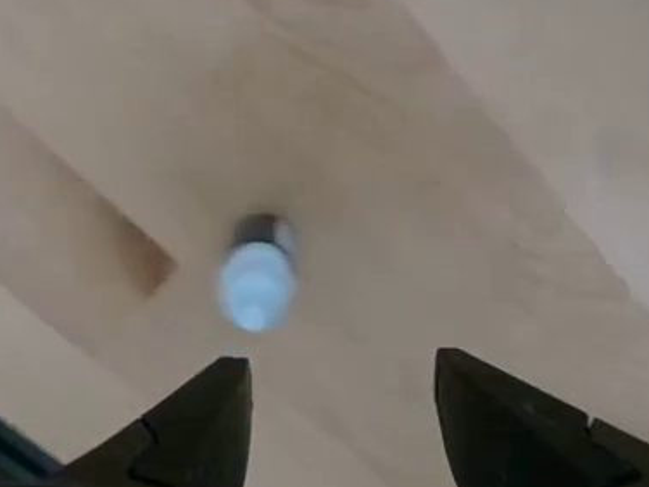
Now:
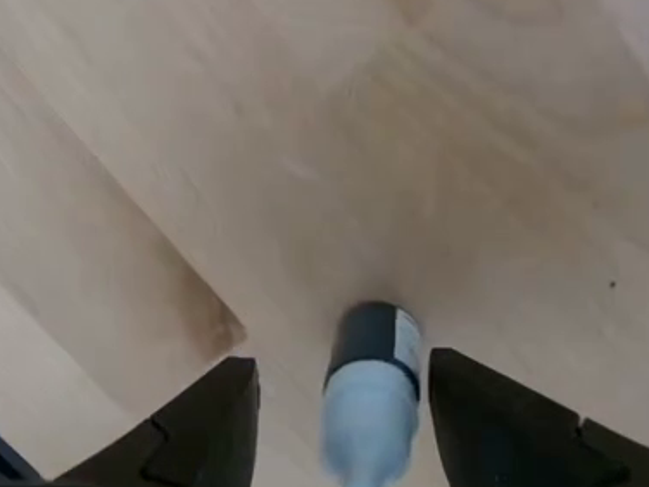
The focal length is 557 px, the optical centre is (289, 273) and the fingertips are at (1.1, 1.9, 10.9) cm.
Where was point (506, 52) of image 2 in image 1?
[330, 26]
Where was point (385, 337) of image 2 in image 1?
[267, 233]
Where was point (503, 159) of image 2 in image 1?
[343, 104]
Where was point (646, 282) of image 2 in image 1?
[461, 189]
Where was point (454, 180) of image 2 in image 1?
[311, 122]
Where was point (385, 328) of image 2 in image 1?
[267, 228]
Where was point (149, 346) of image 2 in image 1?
[96, 291]
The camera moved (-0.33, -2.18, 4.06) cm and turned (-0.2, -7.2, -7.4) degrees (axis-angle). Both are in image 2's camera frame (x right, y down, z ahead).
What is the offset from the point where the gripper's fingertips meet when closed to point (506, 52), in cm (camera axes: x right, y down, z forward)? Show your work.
Match in image 1: (330, 26)
Lens distortion: small
Corrected for the turn = (330, 26) rotated by (0.2, 7.2, 7.4) degrees = (434, 31)
Disparity in x = 434 - 506 = -72 px
Pixels from centre = 434 - 289 = 145 px
Depth = (focal length * move right - pixels from centre * move ahead) / disparity = (557 * (-0.33) - 145 * 4.06) / (-72) = (-183.81 - 588.7) / (-72) = -772.51 / (-72) = 10.7 cm
Right of the camera = (x - centre x) * depth / focal length = (506 - 289) * 10.7 / 557 = 4.2 cm
Down from the camera = (y - centre y) * depth / focal length = (52 - 273) * 10.7 / 557 = -4.2 cm
Offset = (right, down, depth) - fingertips = (4.2, -4.2, 10.7) - (1.1, 1.9, 10.9) = (3.1, -6.1, -0.2) cm
Between the fingers? no
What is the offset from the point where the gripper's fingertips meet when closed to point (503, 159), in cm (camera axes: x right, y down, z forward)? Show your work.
Match in image 1: (343, 104)
Lens distortion: small
Corrected for the turn = (343, 104) rotated by (0.2, 7.2, 7.4) degrees = (437, 111)
Disparity in x = 437 - 503 = -66 px
Pixels from centre = 437 - 289 = 148 px
Depth = (focal length * move right - pixels from centre * move ahead) / disparity = (557 * (-0.33) - 148 * 4.06) / (-66) = (-183.81 - 600.88) / (-66) = -784.69 / (-66) = 11.9 cm
Right of the camera = (x - centre x) * depth / focal length = (503 - 289) * 11.9 / 557 = 4.6 cm
Down from the camera = (y - centre y) * depth / focal length = (159 - 273) * 11.9 / 557 = -2.4 cm
Offset = (right, down, depth) - fingertips = (4.6, -2.4, 11.9) - (1.1, 1.9, 10.9) = (3.5, -4.3, 1.0) cm
Between the fingers? no
